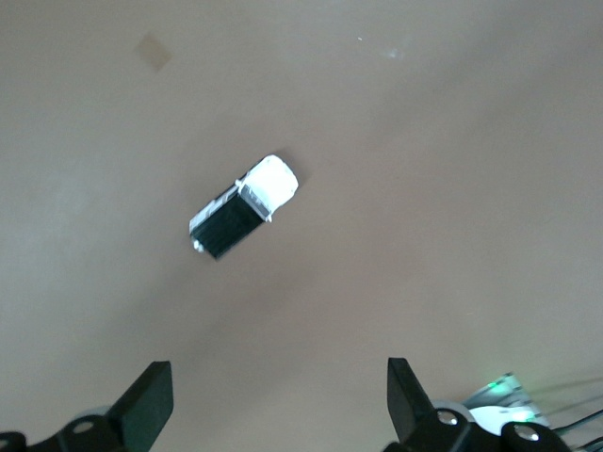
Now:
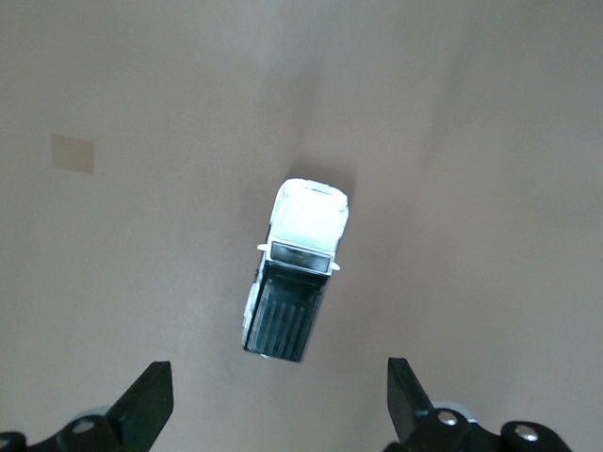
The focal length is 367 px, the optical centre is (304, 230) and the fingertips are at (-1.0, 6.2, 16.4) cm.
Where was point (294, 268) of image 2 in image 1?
[249, 205]
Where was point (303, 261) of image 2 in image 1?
[257, 204]
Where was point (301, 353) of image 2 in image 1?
[221, 255]
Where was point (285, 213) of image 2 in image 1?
[261, 172]
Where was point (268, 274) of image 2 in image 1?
[233, 200]
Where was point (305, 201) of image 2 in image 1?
[275, 172]
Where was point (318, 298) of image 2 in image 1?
[252, 229]
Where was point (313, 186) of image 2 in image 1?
[285, 167]
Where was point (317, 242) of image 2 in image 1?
[268, 199]
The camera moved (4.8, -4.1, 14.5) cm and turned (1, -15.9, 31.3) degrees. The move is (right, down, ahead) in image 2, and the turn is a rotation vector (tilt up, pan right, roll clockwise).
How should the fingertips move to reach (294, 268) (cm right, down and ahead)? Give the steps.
Match in image 1: (249, 205)
Lens distortion: small
With the camera's turn undone = (249, 205) rotated by (-1, 15.9, -31.3) degrees = (343, 216)
Shift in y = 216 − 268 = -52 px
Pixels from centre = 216 − 230 = -14 px
Depth = (focal length × move down − pixels from centre × move ahead) / shift = (367 × (-4.1) − (-14) × 14.5) / (-52) = (-1504.7 − (-203)) / (-52) = -1301.7 / (-52) = 25.0 cm
Right of the camera = (x − centre x) × depth / focal length = (294 − 304) × 25.0 / 367 = -0.7 cm
Down from the camera = (y − centre y) × depth / focal length = (268 − 230) × 25.0 / 367 = 2.6 cm
From the fingertips = (right, down, depth) − fingertips = (-0.7, 2.6, 25.0) − (-1.0, 6.2, 16.4) = (0.3, -3.6, 8.6) cm
Between the fingers? no
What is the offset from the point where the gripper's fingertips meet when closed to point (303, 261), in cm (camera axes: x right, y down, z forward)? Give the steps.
Match in image 1: (257, 204)
Lens distortion: small
With the camera's turn undone = (257, 204) rotated by (-1, 15.9, -31.3) degrees = (349, 211)
Shift in y = 211 − 261 = -50 px
Pixels from centre = 211 − 230 = -19 px
Depth = (focal length × move down − pixels from centre × move ahead) / shift = (367 × (-4.1) − (-19) × 14.5) / (-50) = (-1504.7 − (-275.5)) / (-50) = -1229.2 / (-50) = 24.6 cm
Right of the camera = (x − centre x) × depth / focal length = (303 − 304) × 24.6 / 367 = -0.1 cm
Down from the camera = (y − centre y) × depth / focal length = (261 − 230) × 24.6 / 367 = 2.1 cm
From the fingertips = (right, down, depth) − fingertips = (-0.1, 2.1, 24.6) − (-1.0, 6.2, 16.4) = (0.9, -4.1, 8.2) cm
Between the fingers? no
